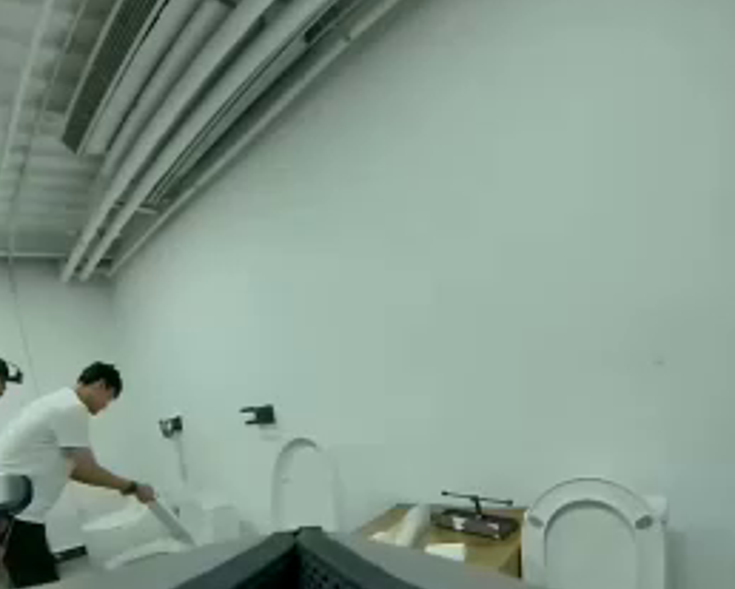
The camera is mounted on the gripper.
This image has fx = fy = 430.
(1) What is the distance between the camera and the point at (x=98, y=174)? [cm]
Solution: Roughly 270.7 centimeters from the viewpoint.
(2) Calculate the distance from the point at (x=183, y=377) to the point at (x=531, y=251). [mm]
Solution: Somewhere around 2396 millimeters.
